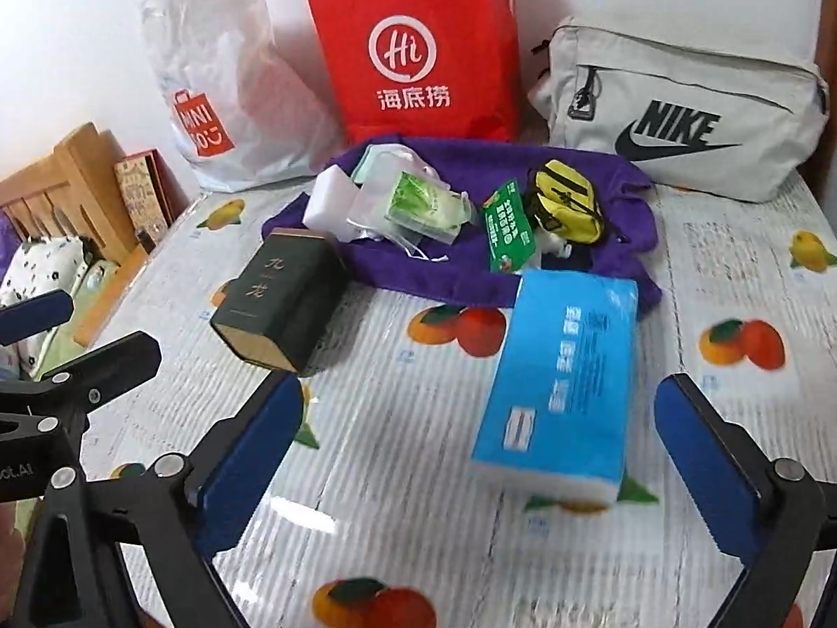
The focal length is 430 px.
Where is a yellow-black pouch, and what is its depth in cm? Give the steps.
Position in the image: (562, 201)
Opposite edges: (529, 183), (605, 222)
Span in pixels = √((605 − 529)² + (222 − 183)²) = 85 px
Actual span ≈ 8.3 cm
Distance from the camera = focal length × actual span / span in pixels = 430 × 8.3 / 85 = 42.0 cm
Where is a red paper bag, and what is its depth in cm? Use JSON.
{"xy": [418, 30], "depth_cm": 43.9}
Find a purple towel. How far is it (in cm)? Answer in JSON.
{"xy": [476, 166], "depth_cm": 52.0}
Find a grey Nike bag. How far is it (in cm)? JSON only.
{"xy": [710, 112], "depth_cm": 40.4}
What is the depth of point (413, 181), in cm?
43.1
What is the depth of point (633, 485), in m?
0.245
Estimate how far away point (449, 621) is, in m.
0.191
